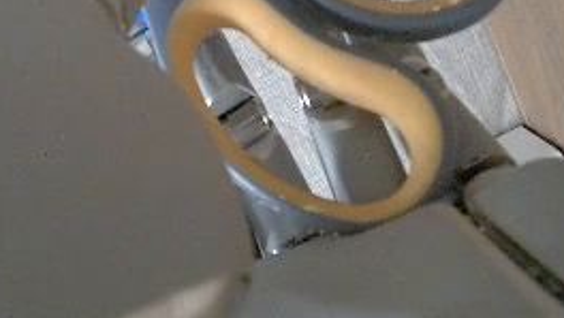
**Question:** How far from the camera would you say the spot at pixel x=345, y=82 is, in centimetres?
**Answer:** About 10.3 centimetres

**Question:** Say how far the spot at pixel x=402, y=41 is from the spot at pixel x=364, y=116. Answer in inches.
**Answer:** About 0.7 inches

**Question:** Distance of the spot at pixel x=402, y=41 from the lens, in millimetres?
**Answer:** About 107 millimetres

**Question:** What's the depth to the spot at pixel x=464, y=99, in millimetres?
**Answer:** About 482 millimetres

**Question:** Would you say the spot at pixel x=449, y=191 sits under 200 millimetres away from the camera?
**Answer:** Yes

